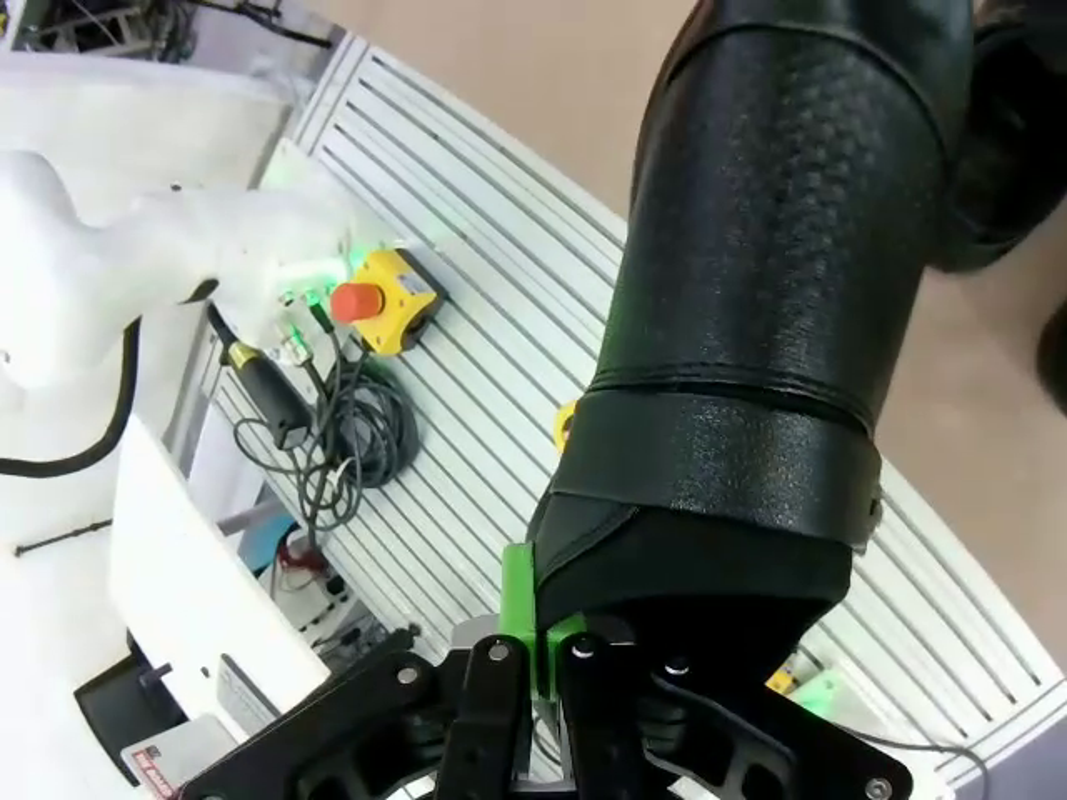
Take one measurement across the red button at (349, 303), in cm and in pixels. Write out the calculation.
True span ~ 5.1 cm
Edge pixels: (330, 303), (384, 303)
Span in pixels = 384 - 330 = 54 px
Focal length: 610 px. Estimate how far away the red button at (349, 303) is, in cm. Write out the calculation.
Distance from the camera = focal length * true span / span in pixels = 610 * 5.1 / 54 = 57.6 cm
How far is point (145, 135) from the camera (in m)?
1.267
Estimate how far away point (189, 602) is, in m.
0.845
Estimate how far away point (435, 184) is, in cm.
57.6
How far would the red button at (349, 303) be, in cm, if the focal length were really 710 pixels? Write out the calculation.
Distance from the camera = focal length * true span / span in pixels = 710 * 5.1 / 54 = 67.1 cm
